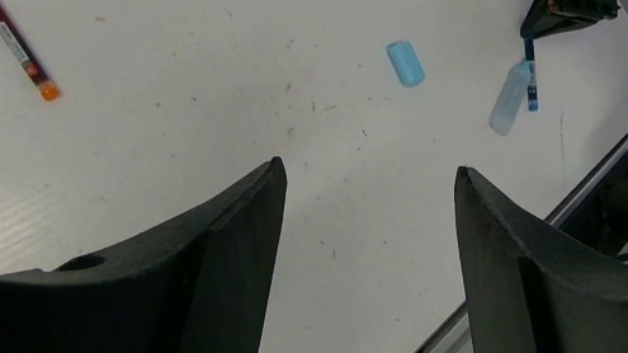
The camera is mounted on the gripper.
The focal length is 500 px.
Where is the red pen seen at (x=34, y=71) left-right relative to the gripper fingers, and how far? A rough figure will do. Use a full sentence. Compared with the fingertips, the red pen seen at (x=34, y=71) sits off to the side by 235mm to the left.
how far forward along the gripper's axis is the red pen seen at (x=34, y=71) relative to the finger tips
A rough figure will do. Use a full sentence. In the pointing direction, the distance still to close between the jaws and the red pen seen at (x=34, y=71) is 149mm.
